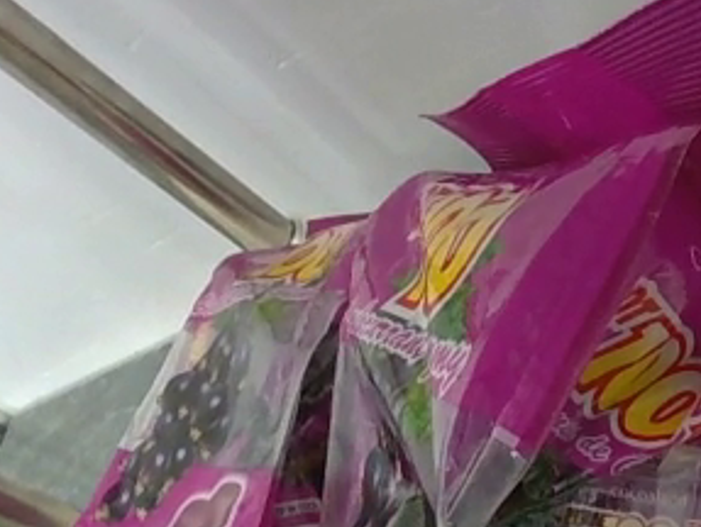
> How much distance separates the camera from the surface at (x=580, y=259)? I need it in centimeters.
The depth is 12.1 cm.
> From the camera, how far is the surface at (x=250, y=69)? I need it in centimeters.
It's roughly 48.7 cm from the lens.
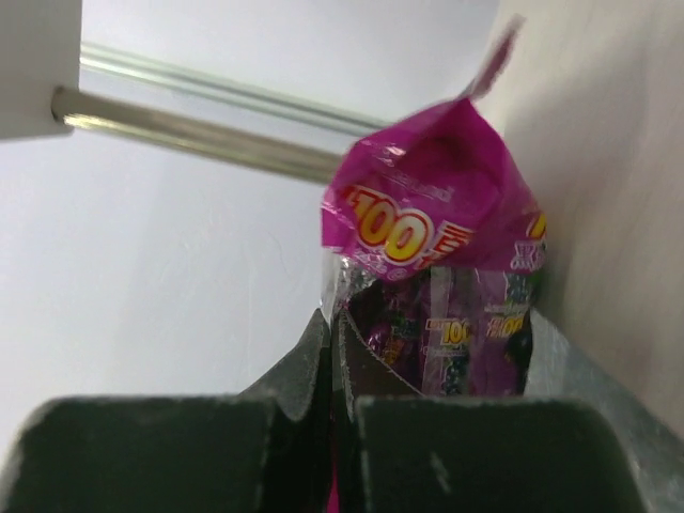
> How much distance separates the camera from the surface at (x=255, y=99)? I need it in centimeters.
The depth is 66.8 cm.
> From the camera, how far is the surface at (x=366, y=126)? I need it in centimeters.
It's roughly 69.1 cm from the lens.
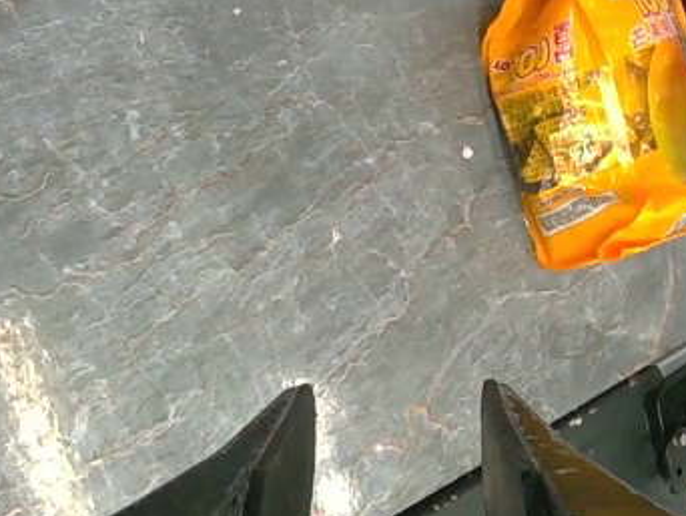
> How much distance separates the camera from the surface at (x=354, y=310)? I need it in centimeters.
The depth is 33.6 cm.
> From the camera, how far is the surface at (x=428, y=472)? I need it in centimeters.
It's roughly 35.3 cm from the lens.
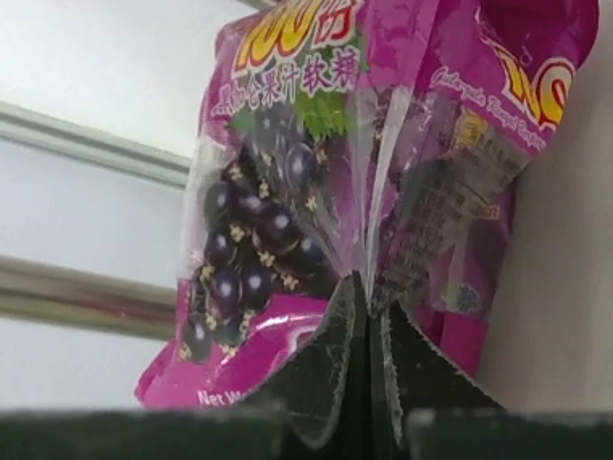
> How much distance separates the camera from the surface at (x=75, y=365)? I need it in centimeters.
The depth is 65.4 cm.
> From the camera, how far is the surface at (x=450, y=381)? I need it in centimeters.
It's roughly 8.6 cm from the lens.
